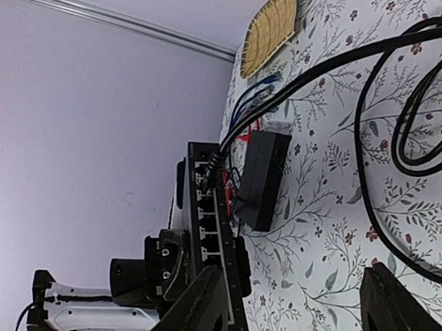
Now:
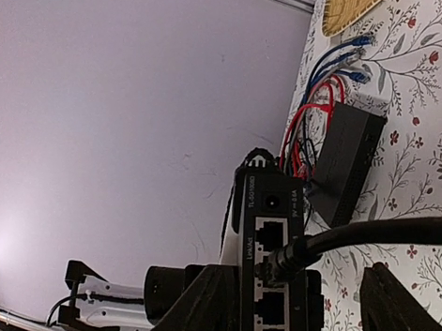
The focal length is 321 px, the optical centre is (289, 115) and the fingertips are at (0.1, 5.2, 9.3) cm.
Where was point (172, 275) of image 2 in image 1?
[132, 263]
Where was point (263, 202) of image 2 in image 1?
[198, 154]
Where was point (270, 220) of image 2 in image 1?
[202, 163]
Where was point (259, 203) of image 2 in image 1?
[196, 155]
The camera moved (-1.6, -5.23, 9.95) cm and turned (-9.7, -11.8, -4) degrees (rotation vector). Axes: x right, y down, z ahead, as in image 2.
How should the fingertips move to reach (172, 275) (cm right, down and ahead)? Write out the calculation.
Same point in image 1: (132, 263)
Lens distortion: noticeable, but triangulation still works here
Without the rotation = (132, 263) rotated by (9.7, 11.8, 4) degrees = (207, 186)
Disparity in y = 186 - 275 = -89 px
Pixels from centre = 186 - 115 = 71 px
Depth = (focal length × move down - pixels from centre × move ahead) / disparity = (321 × (-5.23) - 71 × 9.95) / (-89) = (-1678.83 - 706.45) / (-89) = -2385.28 / (-89) = 26.8 cm
Right of the camera ≈ -11.4 cm
Down from the camera ≈ 15.3 cm
From the fingertips = (right, down, depth) - fingertips = (-11.4, 15.3, 26.8) - (0.1, 5.2, 9.3) = (-11.5, 10.1, 17.5) cm
If I closed now, would that point be between the fingertips? no
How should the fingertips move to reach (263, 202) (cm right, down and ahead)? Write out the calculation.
Same point in image 1: (198, 154)
Lens distortion: small
Without the rotation = (198, 154) rotated by (9.7, 11.8, 4) degrees = (266, 95)
Disparity in y = 95 - 202 = -107 px
Pixels from centre = 95 - 115 = -20 px
Depth = (focal length × move down - pixels from centre × move ahead) / disparity = (321 × (-5.23) - (-20) × 9.95) / (-107) = (-1678.83 - (-199)) / (-107) = -1479.83 / (-107) = 13.8 cm
Right of the camera = (x - centre x) × depth / focal length = (263 - 289) × 13.8 / 321 = -1.1 cm
Down from the camera = (y - centre y) × depth / focal length = (202 - 115) × 13.8 / 321 = 3.7 cm
From the fingertips = (right, down, depth) - fingertips = (-1.1, 3.7, 13.8) - (0.1, 5.2, 9.3) = (-1.2, -1.5, 4.5) cm
If I closed now, would that point be between the fingertips? no
